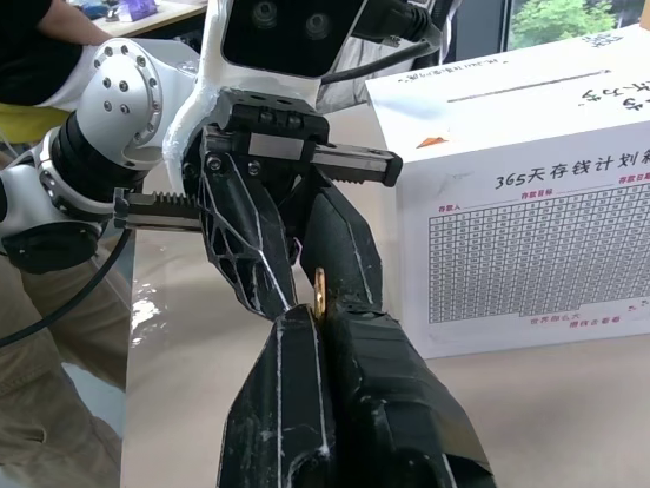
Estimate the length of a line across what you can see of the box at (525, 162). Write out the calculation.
Actual span ≈ 17.9 cm
Edges: (509, 51), (552, 343)
Span in the image = sqrt((552 - 509)^2 + (343 - 51)^2) = 295 px
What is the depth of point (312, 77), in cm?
16.6
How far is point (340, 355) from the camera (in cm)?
7.3
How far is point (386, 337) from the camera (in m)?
0.075
